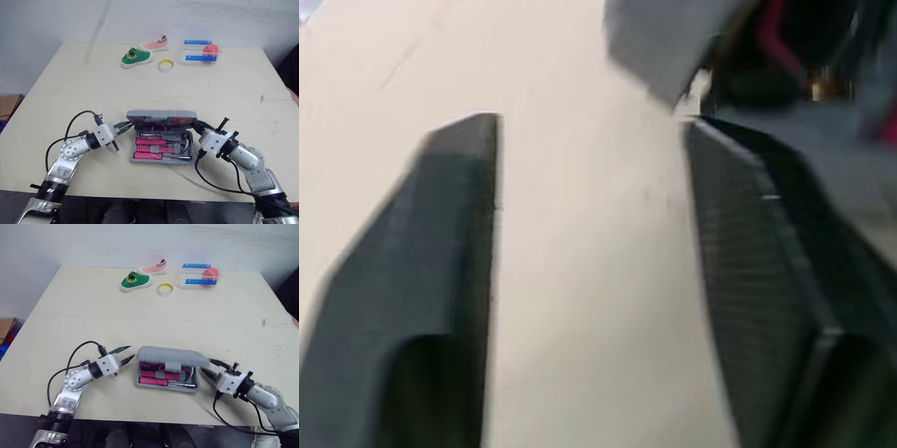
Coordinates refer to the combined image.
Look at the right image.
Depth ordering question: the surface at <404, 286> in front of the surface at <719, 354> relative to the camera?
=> Yes.
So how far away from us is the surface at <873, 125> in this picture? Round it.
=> Roughly 0.12 meters.
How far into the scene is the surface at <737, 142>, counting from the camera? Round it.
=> Roughly 0.08 meters.
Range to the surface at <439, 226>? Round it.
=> Roughly 0.07 meters.
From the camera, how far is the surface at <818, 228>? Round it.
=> Roughly 0.07 meters.
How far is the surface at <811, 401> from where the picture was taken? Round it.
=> Roughly 0.06 meters.
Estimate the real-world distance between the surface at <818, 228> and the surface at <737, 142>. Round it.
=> Roughly 0.02 meters.
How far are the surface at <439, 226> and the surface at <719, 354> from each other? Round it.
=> Roughly 0.04 meters.
